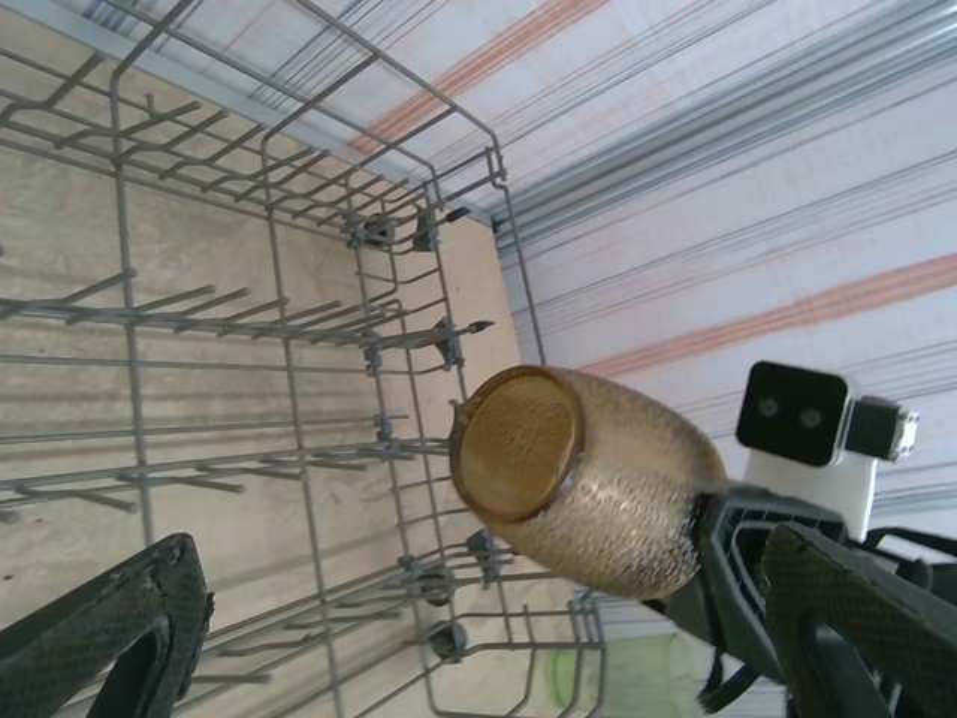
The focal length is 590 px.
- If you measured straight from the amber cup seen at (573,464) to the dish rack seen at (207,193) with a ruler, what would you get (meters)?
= 0.396
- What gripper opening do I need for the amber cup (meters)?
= 0.081
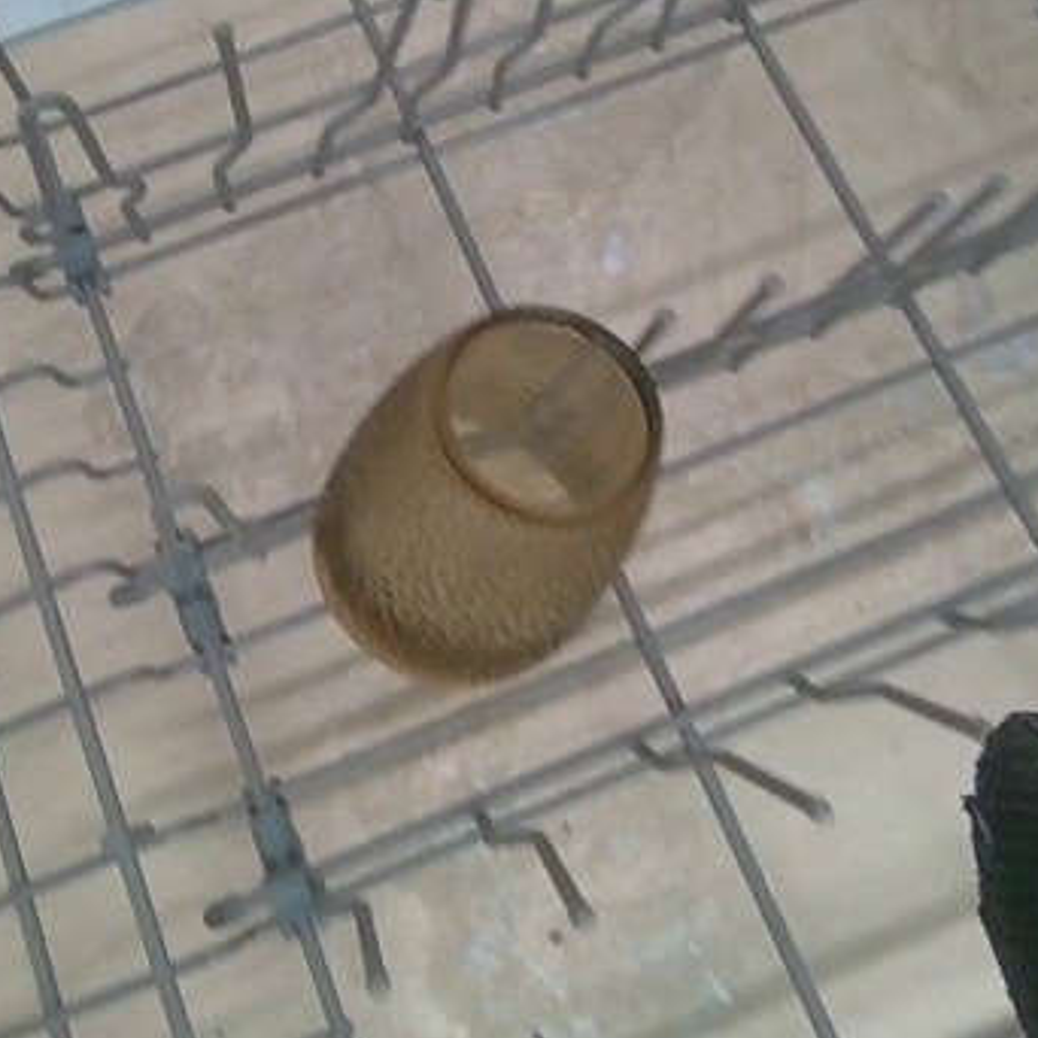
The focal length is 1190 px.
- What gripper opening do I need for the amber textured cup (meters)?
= 0.061
